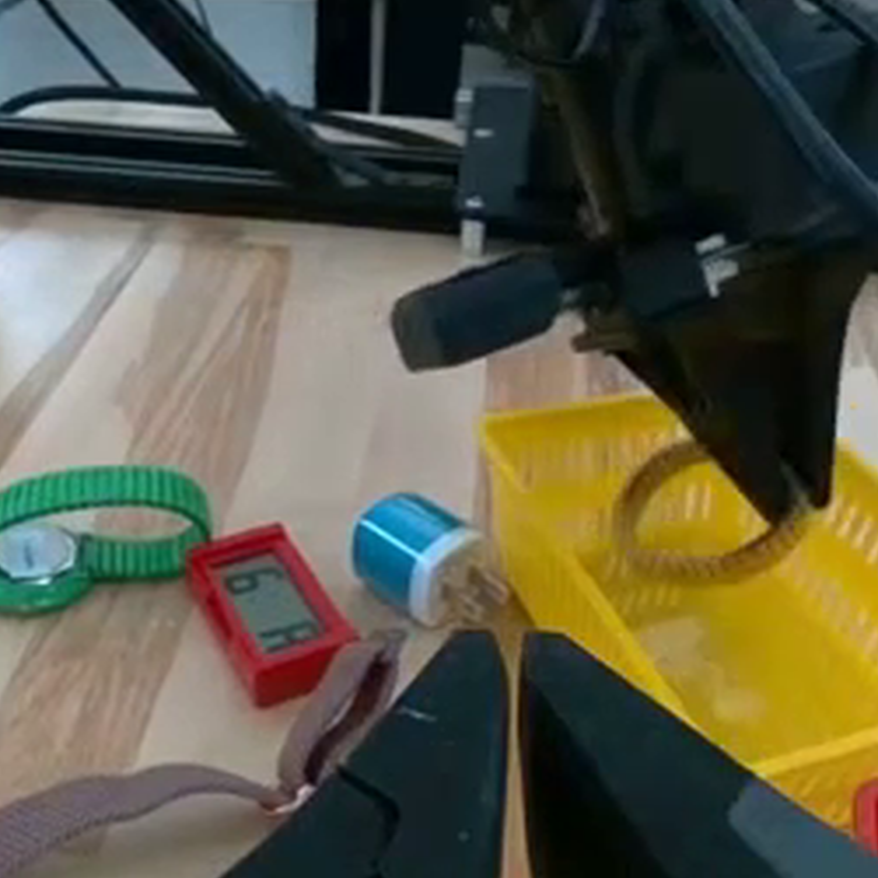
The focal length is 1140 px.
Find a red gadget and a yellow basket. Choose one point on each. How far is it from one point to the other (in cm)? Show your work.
Red gadget: at (281, 624), depth ≈ 35.1 cm
Yellow basket: at (865, 666), depth ≈ 35.0 cm
Offset across the image ≈ 18.1 cm
Depth offset = 35.1 − 35.0 = 0.1 cm
Total distance = √(offset across the image² + depth offset²) = √(18.1² + 0.1²) = 18.1 cm
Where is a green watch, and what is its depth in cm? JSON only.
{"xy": [33, 564], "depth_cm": 36.5}
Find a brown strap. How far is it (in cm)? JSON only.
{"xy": [33, 827], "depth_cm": 28.3}
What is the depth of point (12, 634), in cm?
35.6
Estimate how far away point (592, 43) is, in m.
0.276
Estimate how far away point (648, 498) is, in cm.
36.5
